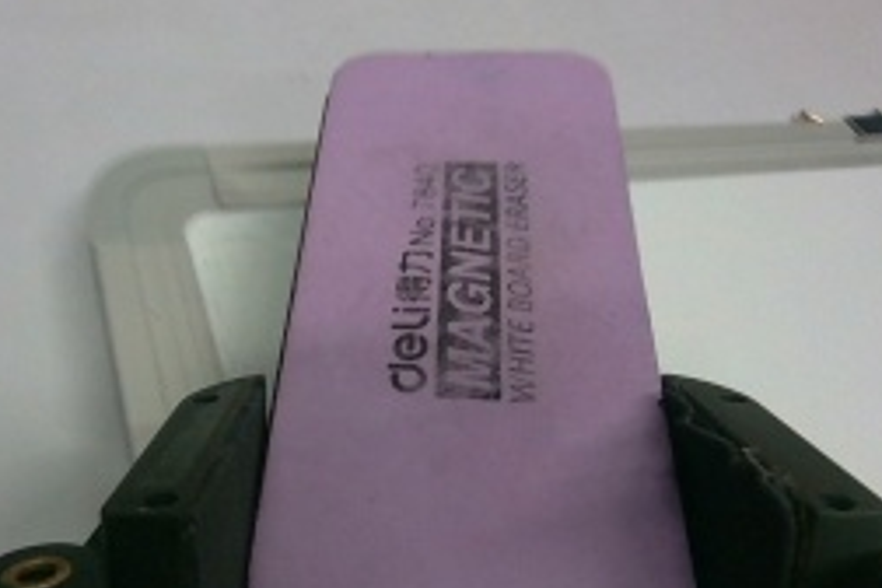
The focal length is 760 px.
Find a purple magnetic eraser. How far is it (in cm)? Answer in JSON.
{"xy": [474, 540], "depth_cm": 8.3}
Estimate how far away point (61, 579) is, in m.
0.065
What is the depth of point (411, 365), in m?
0.094
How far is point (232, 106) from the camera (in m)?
0.182
